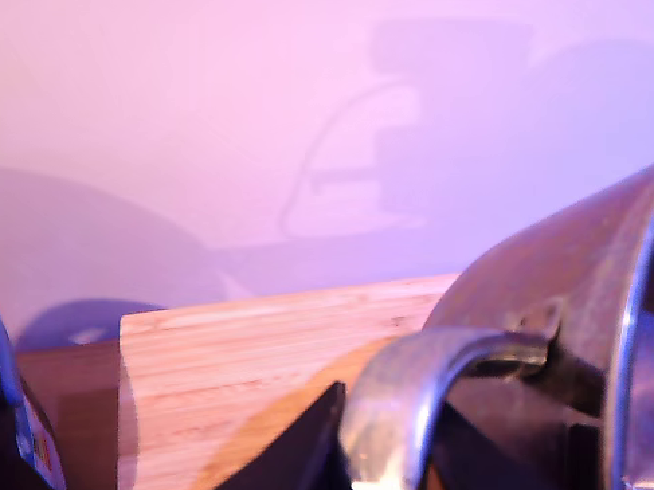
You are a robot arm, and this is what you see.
Could you estimate how far the surface at (419,177) is from the camera? (in m)
About 0.455 metres
Going by depth from the camera, is the surface at (62,7) the nearer one relative to the surface at (527,117)? (yes/no)
Yes
Kindly provide the distance between the surface at (149,130) and the surface at (419,177). (in m)
About 0.192 metres
